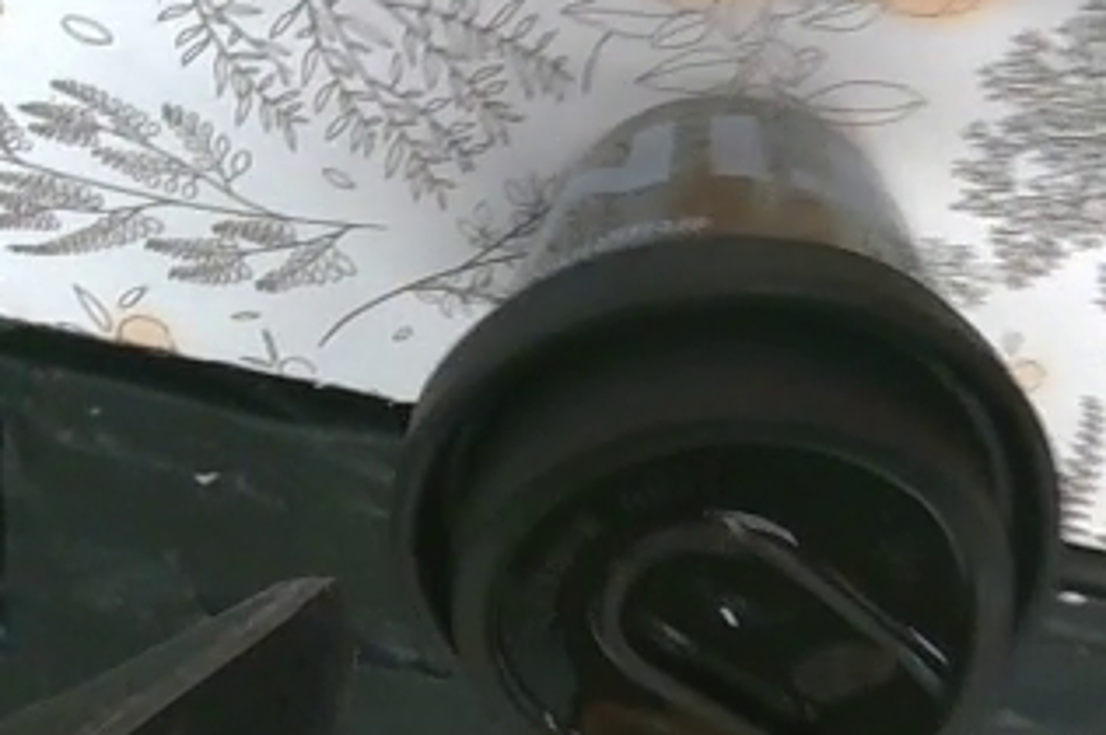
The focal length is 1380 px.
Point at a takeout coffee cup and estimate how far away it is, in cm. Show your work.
Position in the image: (726, 495)
Edge pixels: (497, 311), (1014, 646)
Size in the image = √((1014 − 497)² + (646 − 311)²) = 616 px
Actual size ≈ 7.6 cm
Distance = focal length × actual size ÷ size in the image = 1380 × 7.6 ÷ 616 = 17.0 cm
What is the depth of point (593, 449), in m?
0.155
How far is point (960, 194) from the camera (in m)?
0.256
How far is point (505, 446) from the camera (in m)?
0.162
